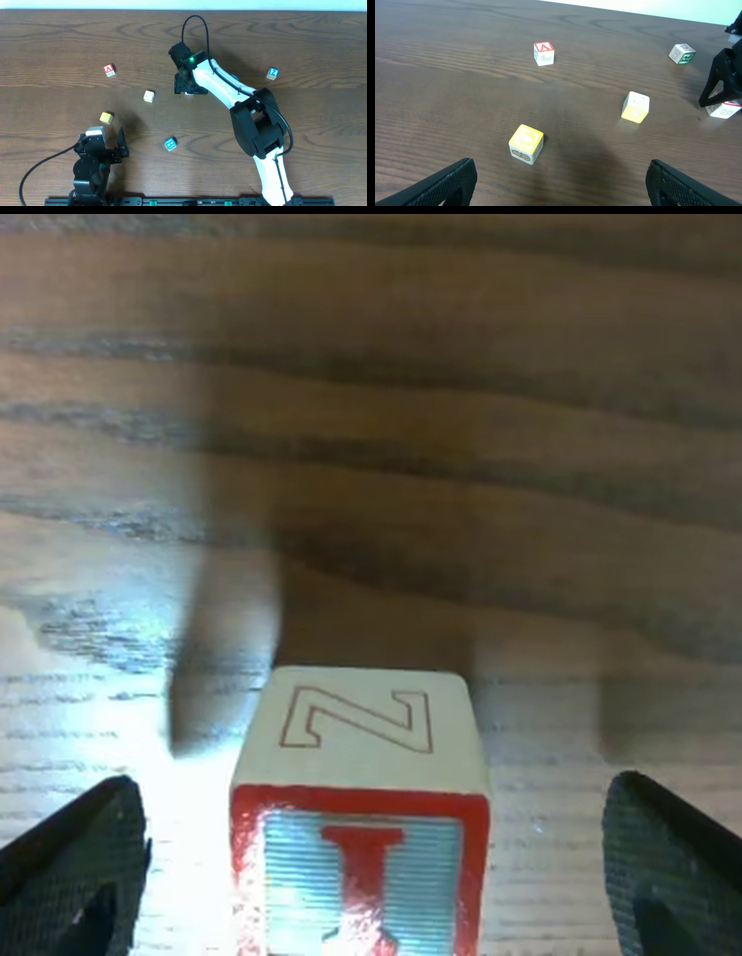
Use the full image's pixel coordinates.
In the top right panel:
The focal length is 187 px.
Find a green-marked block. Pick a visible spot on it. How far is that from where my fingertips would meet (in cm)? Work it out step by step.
Where the fingertips would meet: pixel (557, 169), depth ≈ 9.5 cm
Green-marked block: pixel (682, 54), depth ≈ 36.7 cm
Forward = object depth − fingertip depth = 36.7 − 9.5 = 27.2 cm
Right of the fingertips ≈ 24.6 cm
Down from the fingertips ≈ -13.2 cm
Straight-line distance = √(forward² + right² + down²) = √(27.2² + 24.6² + (-13.2)²) = 39.0 cm
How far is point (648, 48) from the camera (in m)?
0.420
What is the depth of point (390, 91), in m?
0.273
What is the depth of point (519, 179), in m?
0.209
